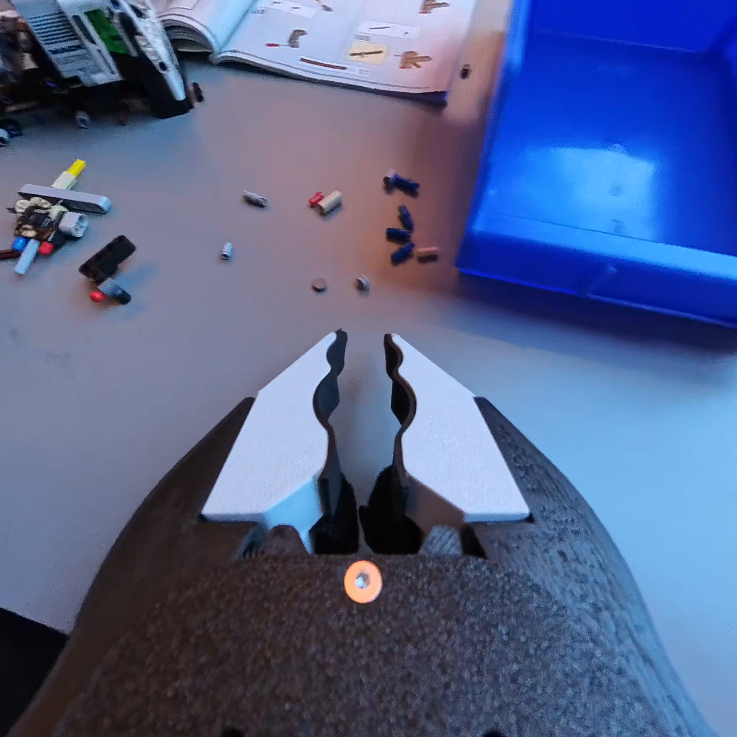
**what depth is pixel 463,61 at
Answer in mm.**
257 millimetres

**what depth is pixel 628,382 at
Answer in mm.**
166 millimetres

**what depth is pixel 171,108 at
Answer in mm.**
231 millimetres

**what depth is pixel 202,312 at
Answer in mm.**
180 millimetres

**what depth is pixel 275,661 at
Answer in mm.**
42 millimetres

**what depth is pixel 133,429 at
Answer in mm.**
157 millimetres

